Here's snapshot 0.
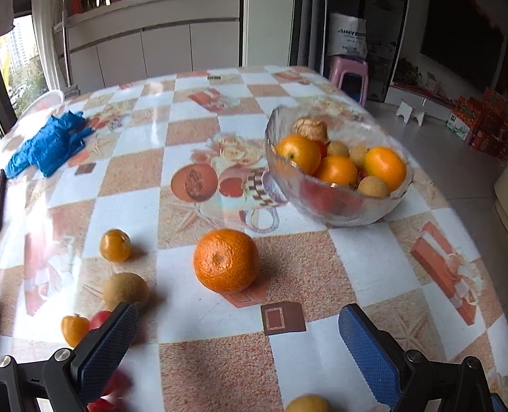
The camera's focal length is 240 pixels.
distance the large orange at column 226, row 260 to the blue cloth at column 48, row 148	27.6 cm.
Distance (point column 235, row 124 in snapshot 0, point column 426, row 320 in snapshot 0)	28.2 cm.
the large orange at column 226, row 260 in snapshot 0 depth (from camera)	12.2 cm.
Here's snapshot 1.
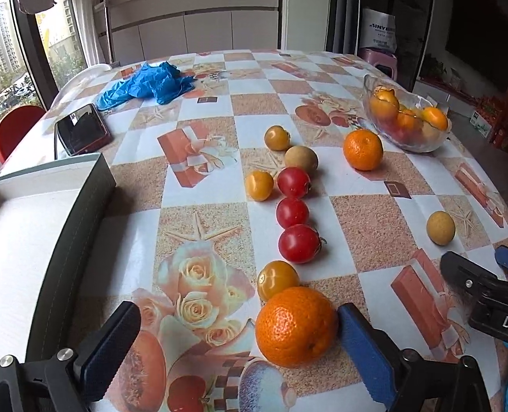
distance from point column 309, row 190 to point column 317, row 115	13.5 cm.
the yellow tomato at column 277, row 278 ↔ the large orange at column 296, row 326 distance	3.2 cm.
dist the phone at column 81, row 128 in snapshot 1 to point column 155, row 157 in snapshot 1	15.6 cm.
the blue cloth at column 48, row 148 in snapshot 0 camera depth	21.2 cm.
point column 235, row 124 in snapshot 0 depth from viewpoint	28.6 cm.
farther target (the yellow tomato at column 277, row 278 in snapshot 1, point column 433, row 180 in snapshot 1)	Point column 433, row 180 in snapshot 1.
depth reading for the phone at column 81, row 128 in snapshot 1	25.2 cm.
